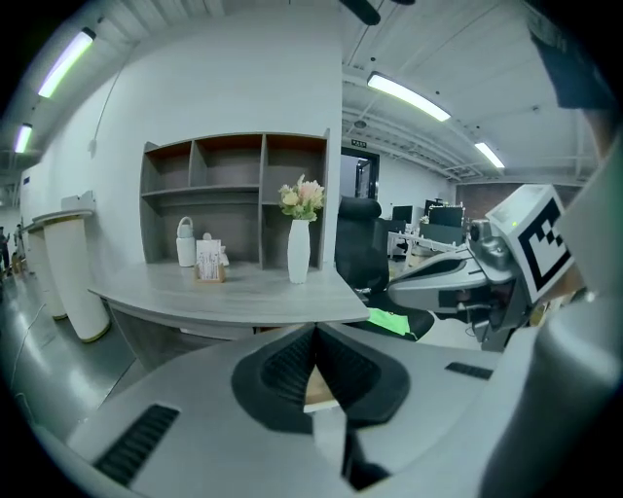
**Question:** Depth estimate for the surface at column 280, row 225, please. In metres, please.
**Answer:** Its depth is about 0.67 metres.

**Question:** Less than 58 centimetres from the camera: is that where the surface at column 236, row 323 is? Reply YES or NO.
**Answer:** YES

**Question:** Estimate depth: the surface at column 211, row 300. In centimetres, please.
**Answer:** Approximately 34 centimetres.

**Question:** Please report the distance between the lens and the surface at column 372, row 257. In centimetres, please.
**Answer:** It's about 100 centimetres away.

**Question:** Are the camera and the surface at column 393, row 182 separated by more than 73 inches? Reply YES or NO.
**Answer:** YES

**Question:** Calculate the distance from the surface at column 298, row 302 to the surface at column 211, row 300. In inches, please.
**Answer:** I get 9 inches.

